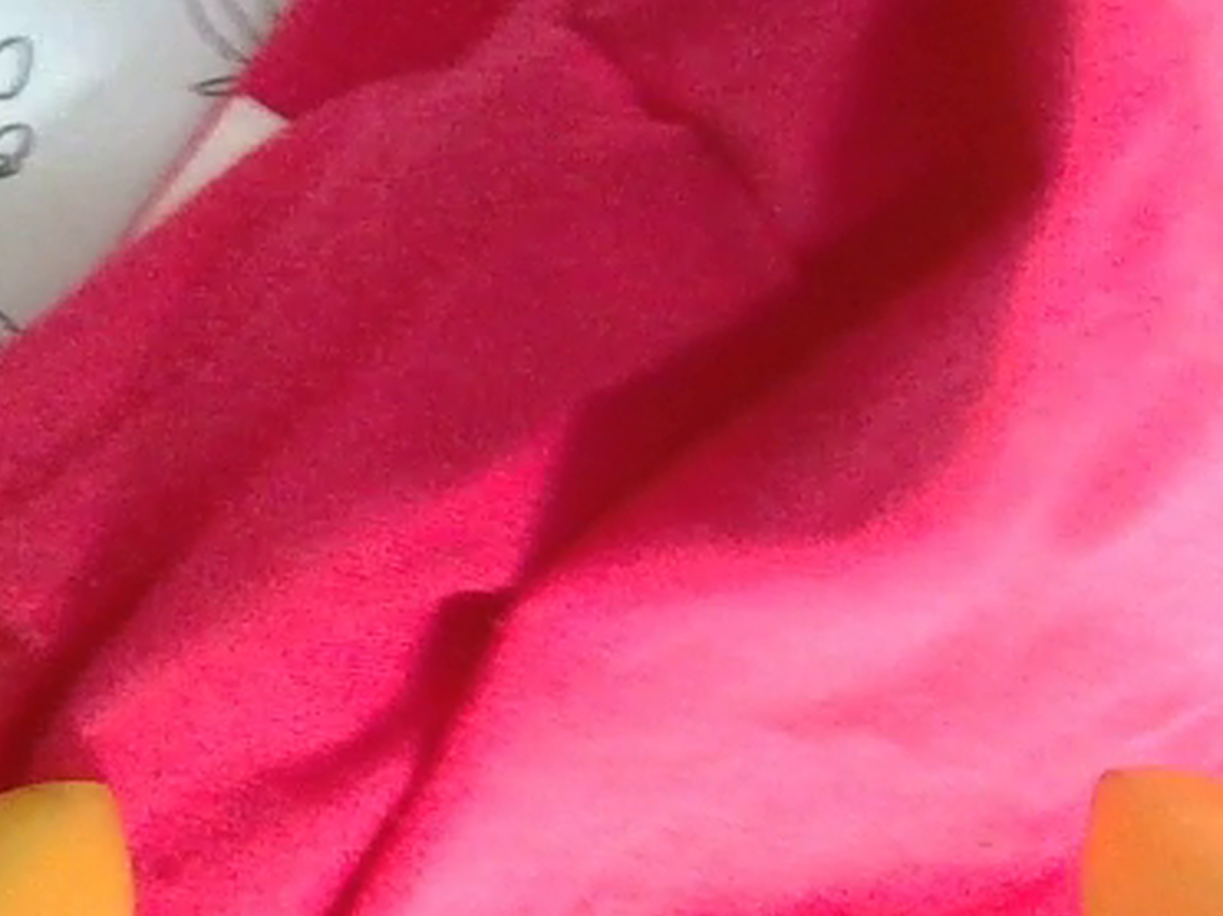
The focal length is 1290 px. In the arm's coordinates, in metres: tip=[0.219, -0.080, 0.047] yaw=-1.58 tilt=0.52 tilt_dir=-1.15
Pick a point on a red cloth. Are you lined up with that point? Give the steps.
Red cloth: at (604, 545)
Spot straight below the gripper: (494, 709)
Gap right in the picture ≈ 0.009 m
Gap up in the picture ≈ 0.015 m
Picture right, in the arm's axes = (cos(yaw), sin(yaw)) = (cos(-1.58), sin(-1.58)) = (-0.009, -1.000)
Picture up, in the arm's axes = (-sin(yaw), cos(yaw)) = (1.000, -0.009)
Move = gap right · picture right + gap up · picture up = 0.009 · (-0.009, -1.000) + 0.015 · (1.000, -0.009) = (0.015, -0.009) m
New position = tip + move = (0.219, -0.080) + (0.015, -0.009) = (0.234, -0.089) m
Length of the move = √(0.015² + (-0.009)²) = 0.017 m
Lined up (within 0.02 m)? 0.017 < 0.02, so yes
